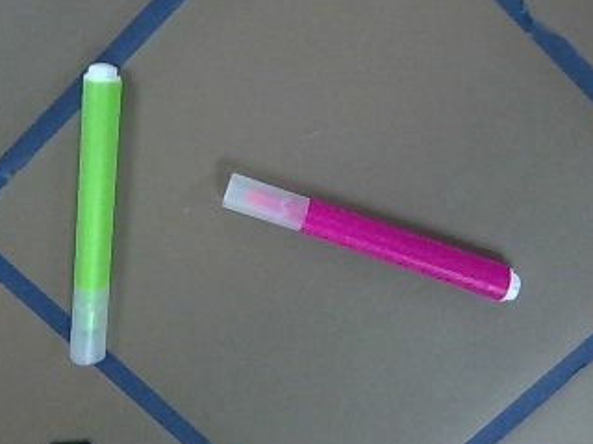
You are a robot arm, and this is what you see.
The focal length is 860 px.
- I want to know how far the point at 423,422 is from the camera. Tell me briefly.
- The range from the camera to the point at 423,422 is 40.0 centimeters.
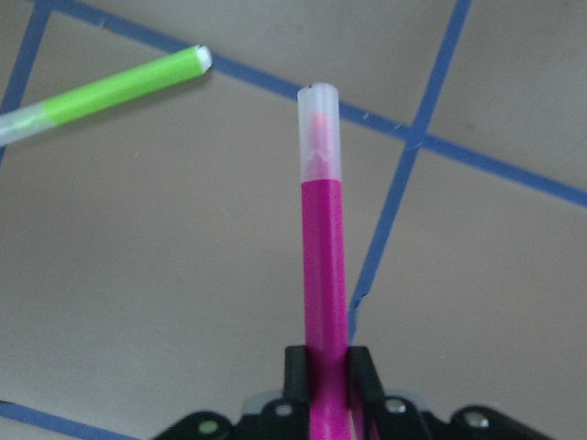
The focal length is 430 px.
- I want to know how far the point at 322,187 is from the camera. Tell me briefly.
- The range from the camera to the point at 322,187 is 15.4 centimeters.
